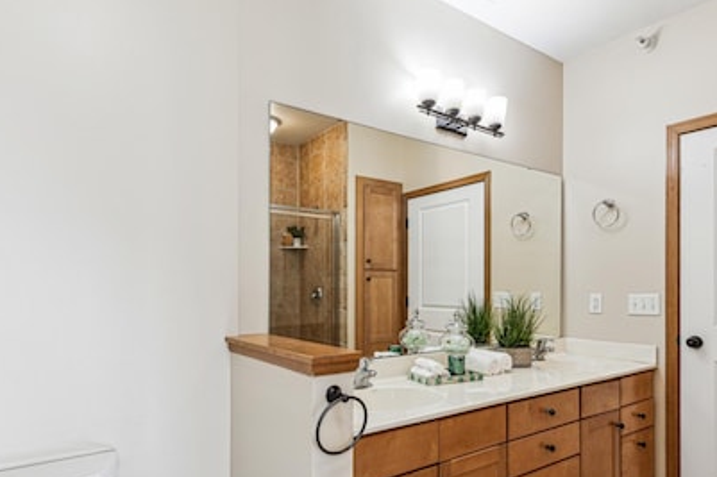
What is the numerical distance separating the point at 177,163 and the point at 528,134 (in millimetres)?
2082

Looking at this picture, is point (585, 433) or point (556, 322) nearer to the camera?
point (585, 433)

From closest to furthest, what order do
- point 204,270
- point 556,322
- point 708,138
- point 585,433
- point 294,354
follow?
point 294,354 < point 204,270 < point 585,433 < point 708,138 < point 556,322

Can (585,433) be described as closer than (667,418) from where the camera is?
Yes

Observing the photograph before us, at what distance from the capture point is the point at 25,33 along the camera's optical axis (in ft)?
4.87

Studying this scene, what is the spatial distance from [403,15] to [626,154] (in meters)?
1.52

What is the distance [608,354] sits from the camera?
2739mm

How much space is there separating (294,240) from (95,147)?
738mm

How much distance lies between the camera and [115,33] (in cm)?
163

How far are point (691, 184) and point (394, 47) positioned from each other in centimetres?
170

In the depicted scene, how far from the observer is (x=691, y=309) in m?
2.45

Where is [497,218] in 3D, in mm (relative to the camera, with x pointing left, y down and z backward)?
(-786, -101, -2700)

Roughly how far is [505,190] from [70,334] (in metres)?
2.21

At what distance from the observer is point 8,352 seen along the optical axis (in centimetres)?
138

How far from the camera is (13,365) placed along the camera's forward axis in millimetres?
1381

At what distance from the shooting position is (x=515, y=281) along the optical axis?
275 cm

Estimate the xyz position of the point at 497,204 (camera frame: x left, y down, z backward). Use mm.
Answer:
(-788, -181, -2715)

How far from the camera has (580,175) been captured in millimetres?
3014

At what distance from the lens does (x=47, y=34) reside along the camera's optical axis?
1518 millimetres

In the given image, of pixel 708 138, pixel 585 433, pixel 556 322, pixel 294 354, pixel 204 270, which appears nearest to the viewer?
pixel 294 354

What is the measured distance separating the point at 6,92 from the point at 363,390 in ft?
5.07

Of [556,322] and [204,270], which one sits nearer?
[204,270]

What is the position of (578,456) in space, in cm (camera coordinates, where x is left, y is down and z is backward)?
(-98, 98, -205)
